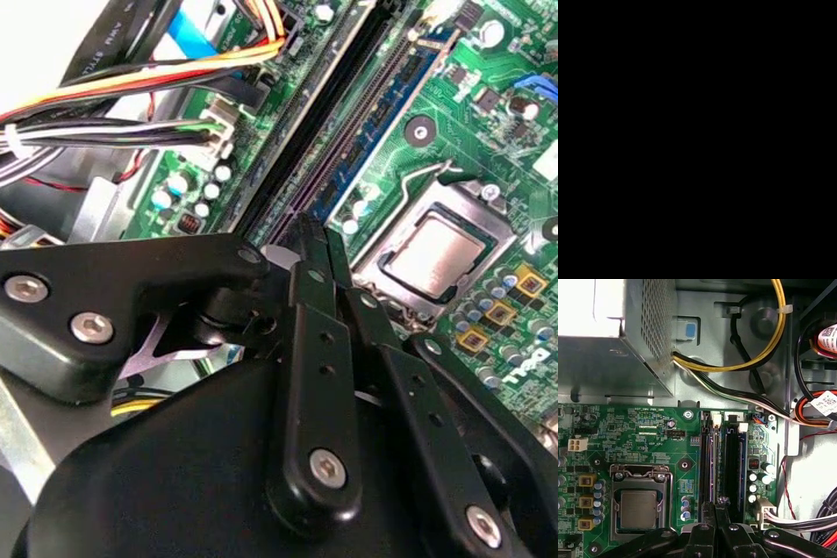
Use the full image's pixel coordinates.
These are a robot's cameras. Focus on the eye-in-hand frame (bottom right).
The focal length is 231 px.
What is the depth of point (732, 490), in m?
0.19
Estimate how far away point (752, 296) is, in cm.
20.9
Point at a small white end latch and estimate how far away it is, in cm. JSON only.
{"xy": [715, 419], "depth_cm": 19.2}
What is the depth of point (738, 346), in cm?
21.0
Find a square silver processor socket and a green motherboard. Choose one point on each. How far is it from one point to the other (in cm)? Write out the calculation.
Square silver processor socket: at (638, 508), depth ≈ 19.2 cm
Green motherboard: at (632, 430), depth ≈ 19.8 cm
Offset across the image ≈ 6.6 cm
Depth offset = 19.8 - 19.2 = 0.6 cm
Distance = √(offset across the image² + depth offset²) = √(6.6² + 0.6²) = 6.6 cm
